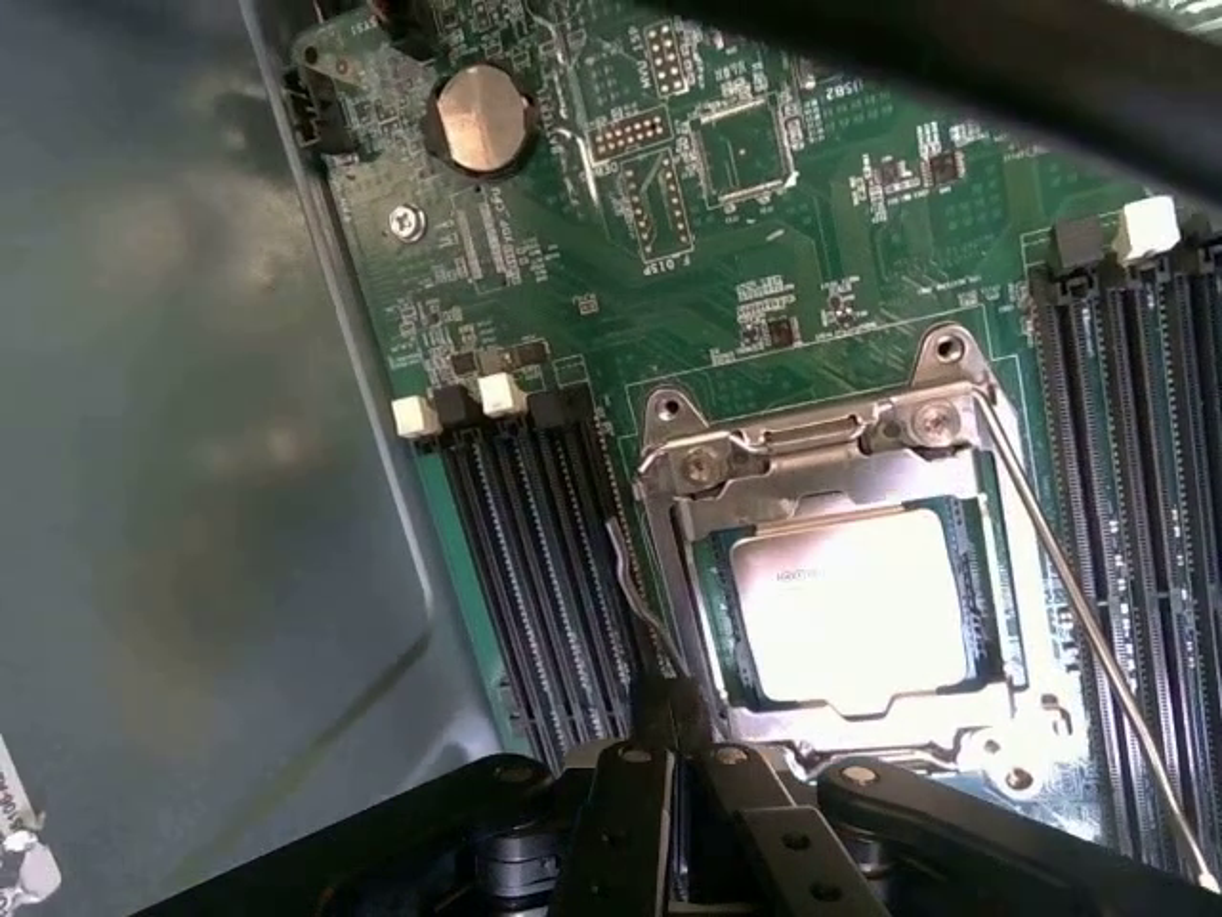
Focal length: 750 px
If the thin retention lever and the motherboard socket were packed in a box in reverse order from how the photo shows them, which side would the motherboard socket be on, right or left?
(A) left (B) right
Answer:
B
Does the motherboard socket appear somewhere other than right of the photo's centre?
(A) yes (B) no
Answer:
B
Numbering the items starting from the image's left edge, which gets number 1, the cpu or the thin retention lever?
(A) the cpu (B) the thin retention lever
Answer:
A
